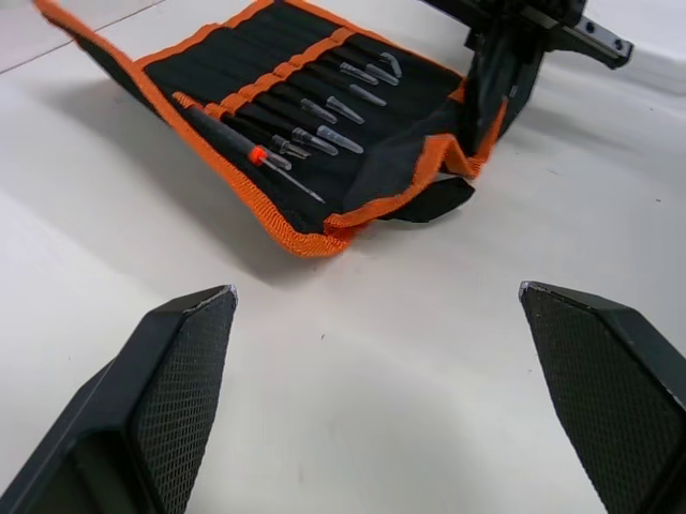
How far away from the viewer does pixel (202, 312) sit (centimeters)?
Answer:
Roughly 7.9 centimeters.
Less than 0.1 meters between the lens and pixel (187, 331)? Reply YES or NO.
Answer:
YES
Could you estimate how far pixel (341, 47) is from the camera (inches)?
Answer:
About 10.5 inches.
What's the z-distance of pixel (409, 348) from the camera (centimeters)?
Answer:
That's 15.5 centimeters.
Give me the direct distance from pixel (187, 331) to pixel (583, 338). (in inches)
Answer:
Straight line: 2.8 inches.
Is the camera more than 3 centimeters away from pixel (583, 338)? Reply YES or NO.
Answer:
YES
